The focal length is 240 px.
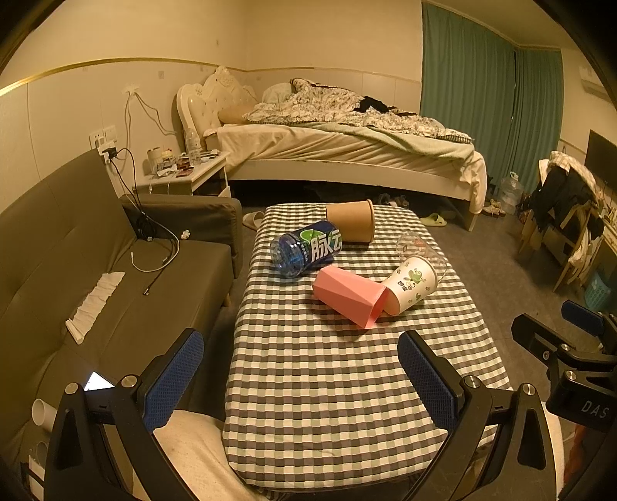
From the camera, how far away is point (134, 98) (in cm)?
75.8

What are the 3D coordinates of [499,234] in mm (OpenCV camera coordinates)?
(1738, -261, 1508)

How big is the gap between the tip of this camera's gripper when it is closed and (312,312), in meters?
0.21

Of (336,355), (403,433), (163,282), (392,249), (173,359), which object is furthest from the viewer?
(163,282)

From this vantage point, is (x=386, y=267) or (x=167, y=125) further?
(x=167, y=125)

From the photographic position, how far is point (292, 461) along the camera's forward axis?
182mm

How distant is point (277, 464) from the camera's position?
0.585 feet

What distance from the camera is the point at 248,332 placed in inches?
12.21

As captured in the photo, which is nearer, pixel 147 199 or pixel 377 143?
pixel 147 199

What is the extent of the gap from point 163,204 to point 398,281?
2.803 feet

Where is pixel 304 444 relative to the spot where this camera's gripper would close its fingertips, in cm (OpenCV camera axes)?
(0.6, 15.6, 6.6)

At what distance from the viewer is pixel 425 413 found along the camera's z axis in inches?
8.38

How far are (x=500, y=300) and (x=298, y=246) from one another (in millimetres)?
1302

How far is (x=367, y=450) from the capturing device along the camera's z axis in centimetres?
18.8

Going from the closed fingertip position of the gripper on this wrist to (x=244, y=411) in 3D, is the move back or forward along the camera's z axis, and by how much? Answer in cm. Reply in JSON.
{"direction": "forward", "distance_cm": 9.4}

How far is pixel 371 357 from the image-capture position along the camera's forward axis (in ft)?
0.92

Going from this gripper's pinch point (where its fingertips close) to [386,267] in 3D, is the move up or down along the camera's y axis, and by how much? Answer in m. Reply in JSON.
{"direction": "up", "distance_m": 0.029}

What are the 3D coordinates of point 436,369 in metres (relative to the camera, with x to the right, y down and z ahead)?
(0.052, 0.040, 0.072)

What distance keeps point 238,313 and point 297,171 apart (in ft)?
4.06

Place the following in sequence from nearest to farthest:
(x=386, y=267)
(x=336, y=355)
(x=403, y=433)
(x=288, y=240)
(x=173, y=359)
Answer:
(x=173, y=359) → (x=403, y=433) → (x=336, y=355) → (x=288, y=240) → (x=386, y=267)

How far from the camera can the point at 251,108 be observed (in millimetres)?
1439

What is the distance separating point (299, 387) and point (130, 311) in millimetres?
590

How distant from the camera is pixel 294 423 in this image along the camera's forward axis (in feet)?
0.71

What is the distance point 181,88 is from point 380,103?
162.2 centimetres

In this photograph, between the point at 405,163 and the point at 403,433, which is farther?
the point at 405,163

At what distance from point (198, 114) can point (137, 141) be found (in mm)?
510

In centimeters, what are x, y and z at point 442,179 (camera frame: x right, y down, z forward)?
(94.1, -55.9, 128.3)
